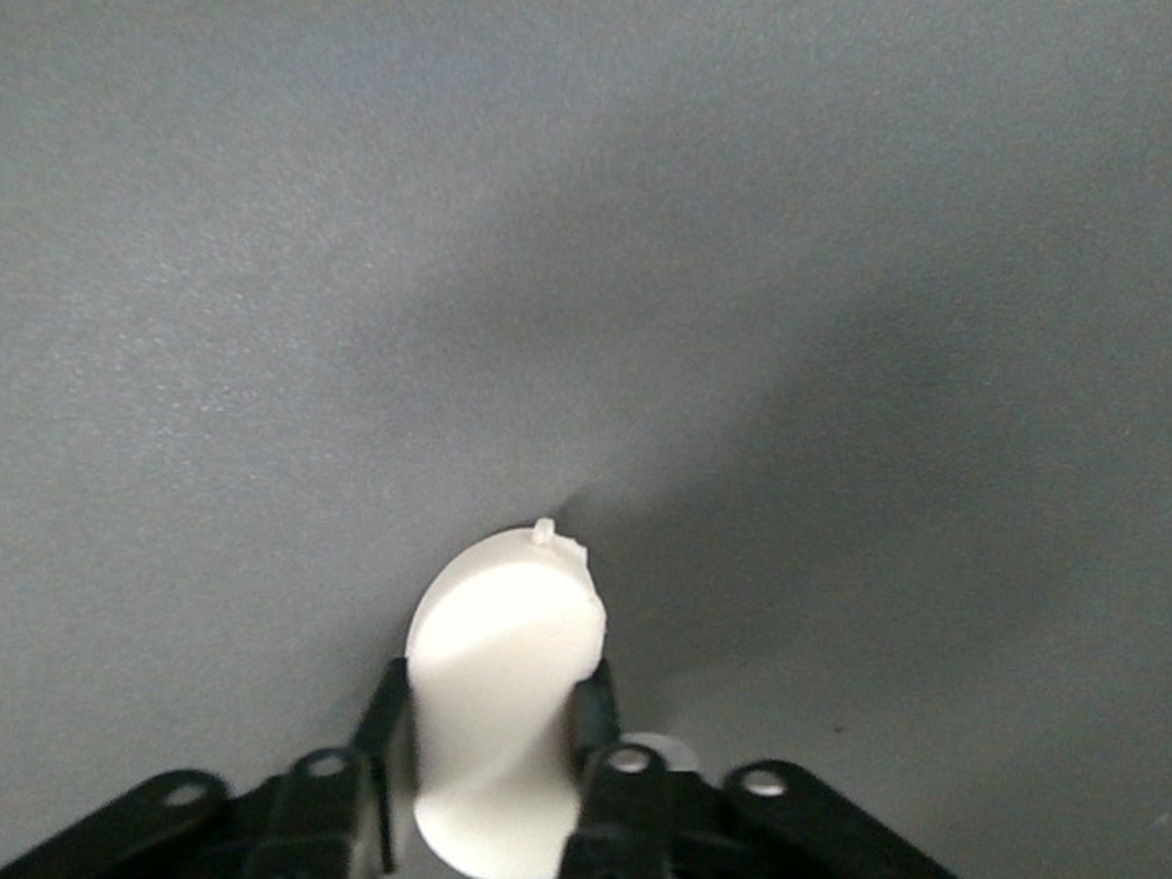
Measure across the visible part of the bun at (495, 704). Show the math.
Real span ≈ 7.0 cm
Edge pixels: (470, 876), (522, 528)
Span in the image = √((522 − 470)² + (876 − 528)²) = 352 px
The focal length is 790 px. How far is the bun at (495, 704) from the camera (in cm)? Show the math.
Distance = focal length × real span ÷ span in the image = 790 × 7.0 ÷ 352 = 15.7 cm
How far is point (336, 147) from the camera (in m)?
0.160
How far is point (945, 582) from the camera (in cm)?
18.4
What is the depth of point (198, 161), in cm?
15.9
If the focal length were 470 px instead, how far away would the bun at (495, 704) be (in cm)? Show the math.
Distance = focal length × real span ÷ span in the image = 470 × 7.0 ÷ 352 = 9.3 cm
